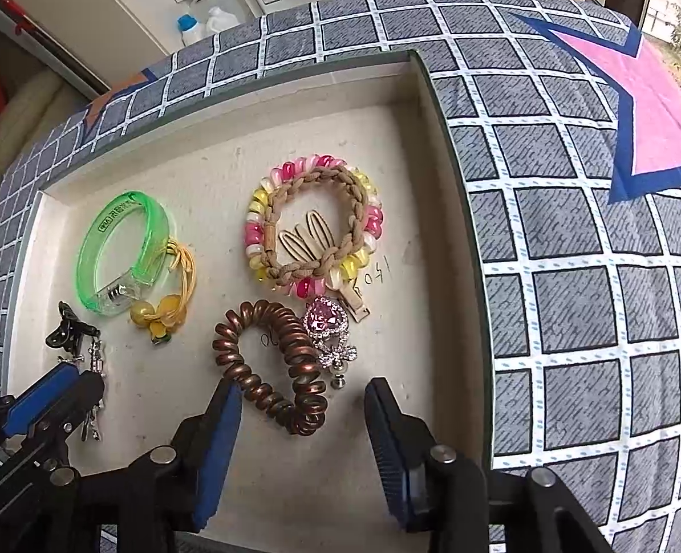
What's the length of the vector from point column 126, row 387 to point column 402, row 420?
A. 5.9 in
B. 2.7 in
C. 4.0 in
A. 5.9 in

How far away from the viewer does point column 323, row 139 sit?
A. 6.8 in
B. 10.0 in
A. 6.8 in

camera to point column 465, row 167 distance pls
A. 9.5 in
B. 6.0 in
B. 6.0 in

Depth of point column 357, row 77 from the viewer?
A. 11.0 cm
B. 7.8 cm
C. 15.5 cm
C. 15.5 cm

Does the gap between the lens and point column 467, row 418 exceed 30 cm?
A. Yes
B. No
B. No

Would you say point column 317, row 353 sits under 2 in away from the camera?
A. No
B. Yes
A. No

